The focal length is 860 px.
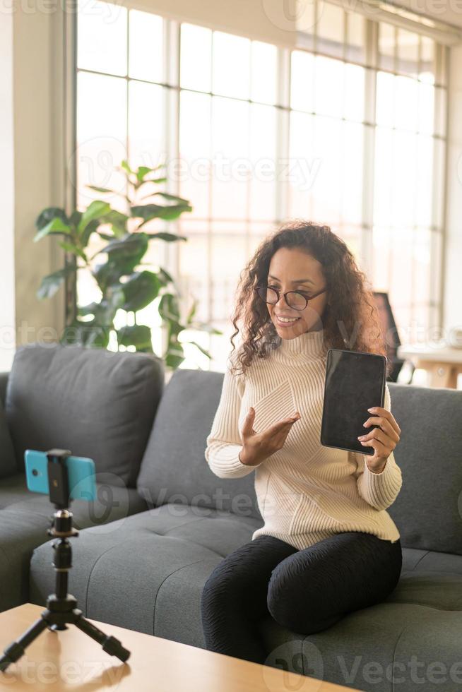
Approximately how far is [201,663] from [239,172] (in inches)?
164

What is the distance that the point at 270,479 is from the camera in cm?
195

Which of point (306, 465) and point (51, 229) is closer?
point (306, 465)

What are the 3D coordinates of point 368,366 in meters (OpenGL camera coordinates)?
(0.28, -0.04, -1.75)

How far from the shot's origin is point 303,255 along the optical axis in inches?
76.5

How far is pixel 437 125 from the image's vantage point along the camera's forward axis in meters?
7.21

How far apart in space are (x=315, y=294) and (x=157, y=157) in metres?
2.99

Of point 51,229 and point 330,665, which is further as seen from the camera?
point 51,229

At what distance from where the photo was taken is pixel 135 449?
2.81 metres

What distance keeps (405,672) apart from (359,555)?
0.24 metres

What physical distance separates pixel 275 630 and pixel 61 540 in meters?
0.66

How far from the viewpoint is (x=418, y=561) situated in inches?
84.2

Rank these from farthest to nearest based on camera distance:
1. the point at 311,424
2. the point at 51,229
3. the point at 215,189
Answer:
the point at 215,189 → the point at 51,229 → the point at 311,424

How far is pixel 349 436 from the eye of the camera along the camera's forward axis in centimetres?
175

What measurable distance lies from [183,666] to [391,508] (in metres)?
0.99

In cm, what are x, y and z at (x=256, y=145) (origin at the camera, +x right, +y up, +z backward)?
(16, 127, -544)

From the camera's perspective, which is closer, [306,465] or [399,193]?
[306,465]

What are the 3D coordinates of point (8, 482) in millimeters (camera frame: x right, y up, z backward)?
(-751, -461, -2898)

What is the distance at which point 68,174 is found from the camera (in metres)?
4.07

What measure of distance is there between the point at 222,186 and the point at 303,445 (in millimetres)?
3541

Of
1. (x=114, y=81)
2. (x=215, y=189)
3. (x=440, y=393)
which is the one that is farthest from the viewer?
(x=215, y=189)

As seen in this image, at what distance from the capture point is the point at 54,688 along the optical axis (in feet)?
4.35

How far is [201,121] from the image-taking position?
196 inches
